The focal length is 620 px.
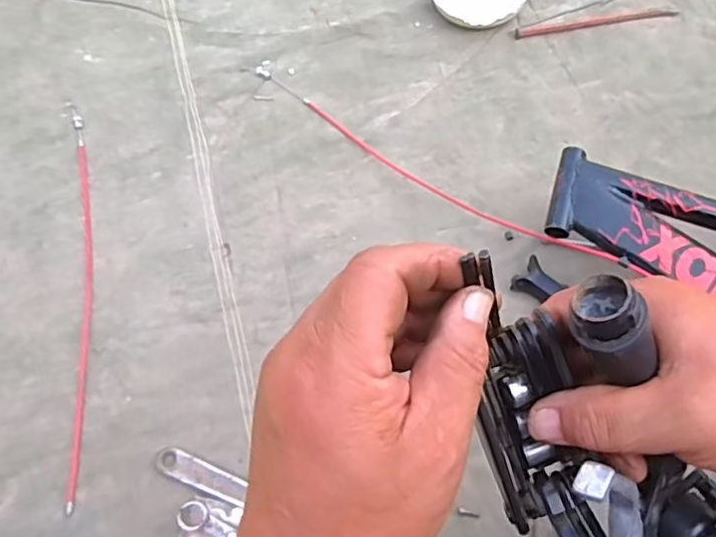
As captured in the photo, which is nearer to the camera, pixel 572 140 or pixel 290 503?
pixel 290 503

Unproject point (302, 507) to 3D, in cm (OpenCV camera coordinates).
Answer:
(-1.6, 7.4, 20.1)

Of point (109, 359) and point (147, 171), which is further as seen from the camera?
point (147, 171)

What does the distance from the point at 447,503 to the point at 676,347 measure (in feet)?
0.35

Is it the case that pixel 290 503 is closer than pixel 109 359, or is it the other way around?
pixel 290 503

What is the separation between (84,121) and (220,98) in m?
0.20

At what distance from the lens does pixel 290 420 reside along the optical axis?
7.85 inches

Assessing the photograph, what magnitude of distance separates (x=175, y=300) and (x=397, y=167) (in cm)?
35.9

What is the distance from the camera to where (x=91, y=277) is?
93.7 cm

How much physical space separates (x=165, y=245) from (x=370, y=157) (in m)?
0.31

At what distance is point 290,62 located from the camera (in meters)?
1.02

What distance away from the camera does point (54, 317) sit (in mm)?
921

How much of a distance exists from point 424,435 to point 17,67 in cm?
110.7

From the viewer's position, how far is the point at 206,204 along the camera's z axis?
95.9 centimetres

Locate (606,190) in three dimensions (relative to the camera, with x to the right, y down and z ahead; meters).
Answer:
(0.310, -0.098, 0.736)

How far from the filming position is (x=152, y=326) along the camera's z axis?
889 mm

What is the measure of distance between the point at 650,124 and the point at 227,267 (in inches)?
26.05

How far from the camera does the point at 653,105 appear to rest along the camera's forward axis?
0.90m

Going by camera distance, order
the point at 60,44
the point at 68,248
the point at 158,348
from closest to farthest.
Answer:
the point at 158,348
the point at 68,248
the point at 60,44

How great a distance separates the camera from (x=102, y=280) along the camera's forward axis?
930 mm

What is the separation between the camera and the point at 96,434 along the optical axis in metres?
0.85

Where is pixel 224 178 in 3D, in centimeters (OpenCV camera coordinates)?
(-19.1, -13.4, 97.0)

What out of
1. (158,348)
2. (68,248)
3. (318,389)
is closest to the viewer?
(318,389)
